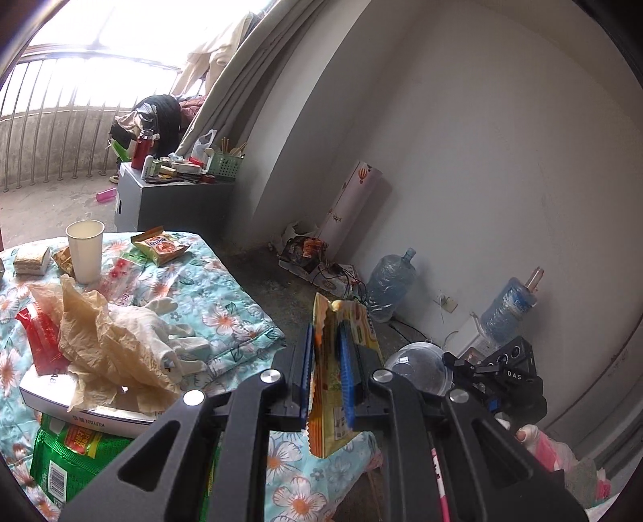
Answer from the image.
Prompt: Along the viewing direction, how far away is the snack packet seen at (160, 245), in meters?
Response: Approx. 0.41 metres.

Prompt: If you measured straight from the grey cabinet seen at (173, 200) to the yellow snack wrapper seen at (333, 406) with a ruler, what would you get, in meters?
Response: Approx. 1.13 metres.

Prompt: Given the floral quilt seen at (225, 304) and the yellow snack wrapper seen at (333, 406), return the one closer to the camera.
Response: The yellow snack wrapper.

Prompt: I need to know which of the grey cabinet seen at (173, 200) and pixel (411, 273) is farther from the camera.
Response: Pixel (411, 273).

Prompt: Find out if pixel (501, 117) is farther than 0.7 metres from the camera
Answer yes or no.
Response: Yes.

